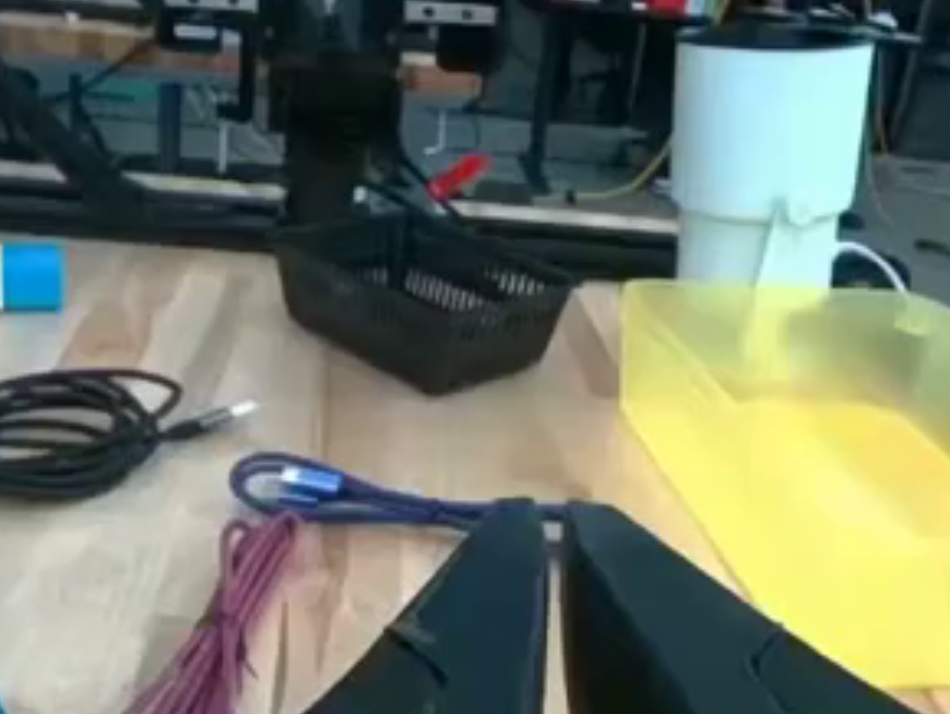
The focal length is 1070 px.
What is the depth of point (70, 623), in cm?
36.1
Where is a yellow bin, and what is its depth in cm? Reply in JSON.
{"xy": [902, 548], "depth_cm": 34.4}
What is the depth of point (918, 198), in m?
4.428
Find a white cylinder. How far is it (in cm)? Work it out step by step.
Position in the image: (771, 106)
Edges: (671, 148), (861, 161)
Span in the image = √((861 − 671)² + (161 − 148)²) = 190 px
Real span ≈ 10.2 cm
Distance = focal length × real span / span in the image = 1070 × 10.2 / 190 = 57.4 cm
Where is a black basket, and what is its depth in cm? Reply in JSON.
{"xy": [434, 312], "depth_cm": 53.8}
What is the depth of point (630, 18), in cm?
378.2
